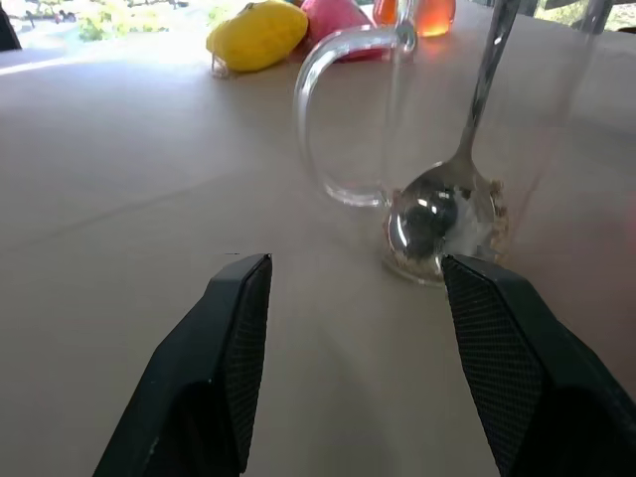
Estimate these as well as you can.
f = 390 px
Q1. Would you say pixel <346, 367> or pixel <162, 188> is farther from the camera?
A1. pixel <162, 188>

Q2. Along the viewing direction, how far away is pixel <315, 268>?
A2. 17.5 cm

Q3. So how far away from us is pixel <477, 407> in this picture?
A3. 8.0 cm

